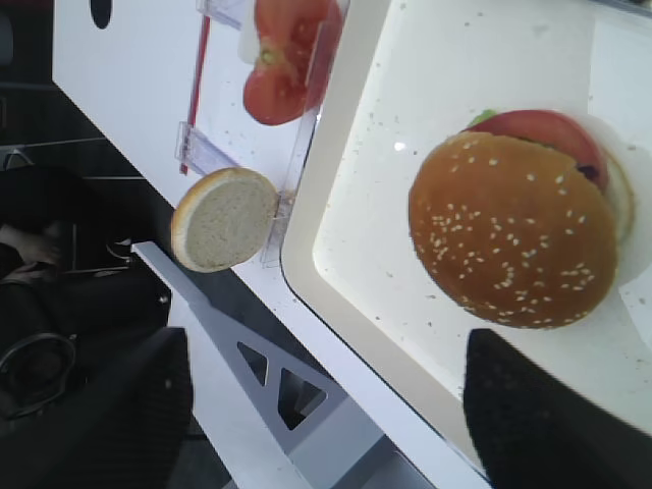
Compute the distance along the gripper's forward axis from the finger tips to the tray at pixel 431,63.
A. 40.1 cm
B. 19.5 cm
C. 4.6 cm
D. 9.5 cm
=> B
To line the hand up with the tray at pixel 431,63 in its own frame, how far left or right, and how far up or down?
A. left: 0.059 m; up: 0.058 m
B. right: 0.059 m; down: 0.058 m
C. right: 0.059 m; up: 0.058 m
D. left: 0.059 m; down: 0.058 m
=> C
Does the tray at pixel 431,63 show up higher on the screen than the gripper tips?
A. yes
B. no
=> A
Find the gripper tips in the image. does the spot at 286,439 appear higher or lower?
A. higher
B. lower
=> B
